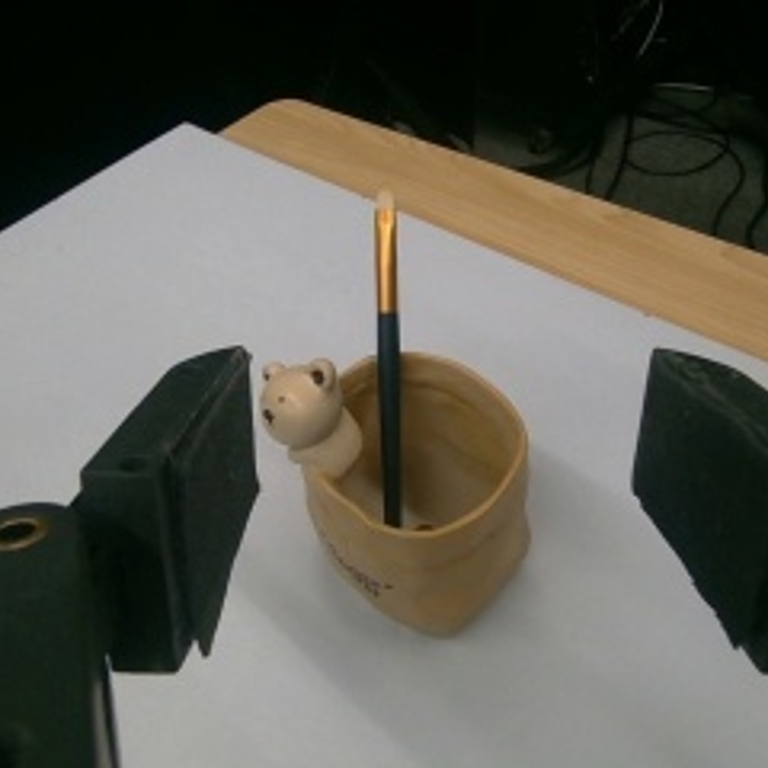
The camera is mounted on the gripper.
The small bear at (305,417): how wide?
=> 0.9 in
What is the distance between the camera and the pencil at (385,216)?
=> 9.2 in
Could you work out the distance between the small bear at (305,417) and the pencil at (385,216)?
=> 2.9 in
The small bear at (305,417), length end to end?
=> 1.5 in
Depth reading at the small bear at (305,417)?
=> 8.4 in
